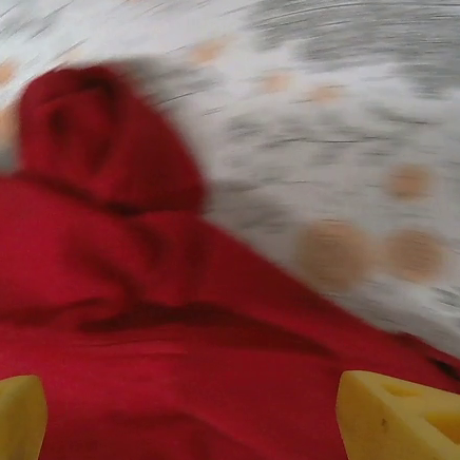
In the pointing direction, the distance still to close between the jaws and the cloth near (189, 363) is 7 centimeters.
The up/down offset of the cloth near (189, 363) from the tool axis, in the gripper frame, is 5 centimeters down.
